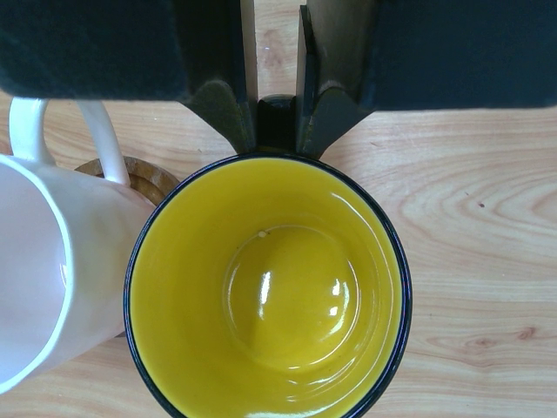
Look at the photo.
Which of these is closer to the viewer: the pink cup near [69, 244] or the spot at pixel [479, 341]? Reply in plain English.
The pink cup near [69, 244], by the look of it.

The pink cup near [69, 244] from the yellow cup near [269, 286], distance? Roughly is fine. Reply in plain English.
roughly 7 centimetres

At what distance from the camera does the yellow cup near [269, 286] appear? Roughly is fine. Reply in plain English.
It's about 14 centimetres away.

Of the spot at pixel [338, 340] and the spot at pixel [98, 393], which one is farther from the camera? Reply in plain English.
The spot at pixel [98, 393] is further.

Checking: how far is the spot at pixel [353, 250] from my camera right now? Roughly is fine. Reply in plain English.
13 centimetres.

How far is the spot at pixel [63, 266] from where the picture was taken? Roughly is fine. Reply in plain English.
I'd estimate 20 centimetres.

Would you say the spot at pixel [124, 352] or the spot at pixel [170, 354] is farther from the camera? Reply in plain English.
That would be the spot at pixel [124, 352].

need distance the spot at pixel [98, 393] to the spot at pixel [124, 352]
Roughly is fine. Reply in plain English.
That's roughly 3 centimetres.

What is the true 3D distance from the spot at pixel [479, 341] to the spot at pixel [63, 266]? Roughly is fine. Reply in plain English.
My estimate is 24 centimetres.

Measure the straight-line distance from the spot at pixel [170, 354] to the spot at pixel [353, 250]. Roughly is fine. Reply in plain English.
I get 7 centimetres.

